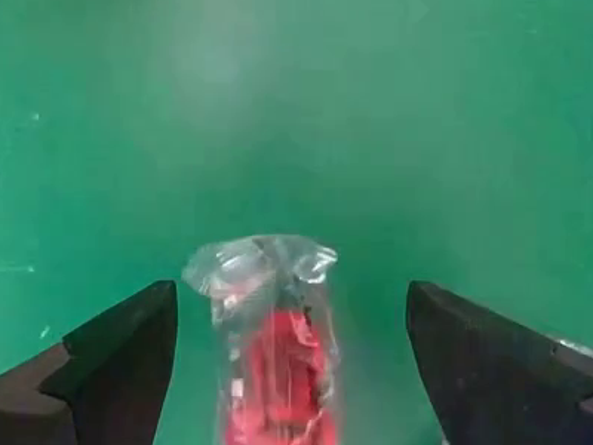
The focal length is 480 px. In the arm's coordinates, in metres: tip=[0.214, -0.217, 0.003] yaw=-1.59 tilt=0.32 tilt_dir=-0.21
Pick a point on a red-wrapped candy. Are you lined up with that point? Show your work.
Red-wrapped candy: at (279, 374)
Spot straight below the gripper: (293, 298)
Gap right in the image ≈ -0.004 m
Gap up in the image ≈ -0.019 m
Image right, in the arm's axes = (cos(yaw), sin(yaw)) = (cos(-1.59), sin(-1.59)) = (-0.019, -1.000)
Image up, in the arm's axes = (-sin(yaw), cos(yaw)) = (1.000, -0.019)
Move = gap right × image right + gap up × image up = -0.004 × (-0.019, -1.000) + (-0.019) × (1.000, -0.019) = (-0.019, 0.004) m
Target = tip + move = (0.214, -0.217) + (-0.019, 0.004) = (0.195, -0.213) m
Length of the move = √((-0.019)² + 0.004²) = 0.019 m
Lined up (within 0.02 m)? 0.019 < 0.02, so yes
